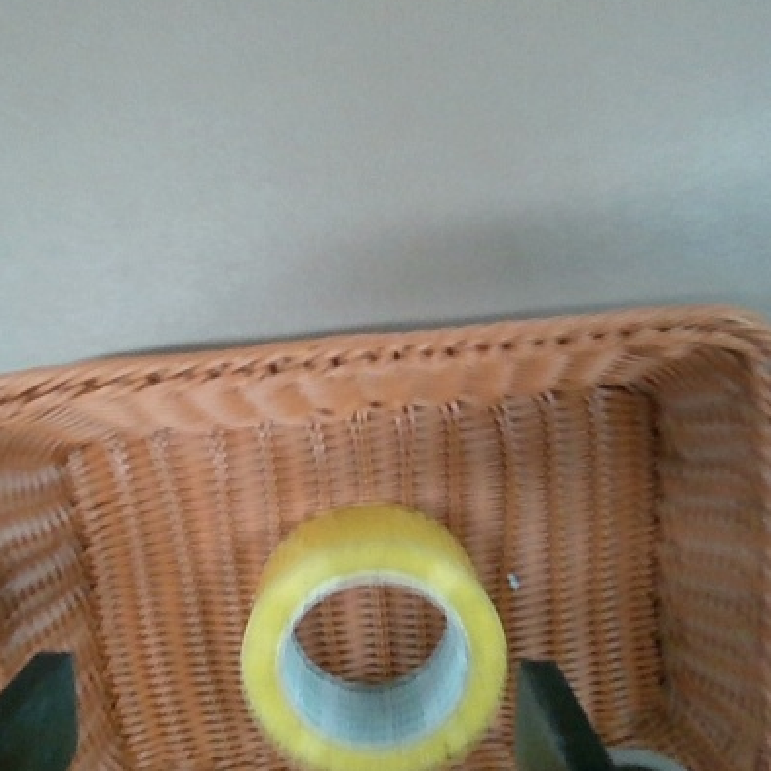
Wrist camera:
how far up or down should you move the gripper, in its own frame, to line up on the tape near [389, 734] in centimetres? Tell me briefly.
Approximately 9.5 centimeters down.
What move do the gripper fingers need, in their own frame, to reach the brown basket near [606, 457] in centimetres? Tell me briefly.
Estimate: 13.2 centimeters right, 2.6 centimeters up and 19.5 centimeters forward.
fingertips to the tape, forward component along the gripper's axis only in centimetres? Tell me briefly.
Around 16.5 centimeters to go.
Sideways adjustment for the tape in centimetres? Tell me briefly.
Roughly 2.9 centimeters right.
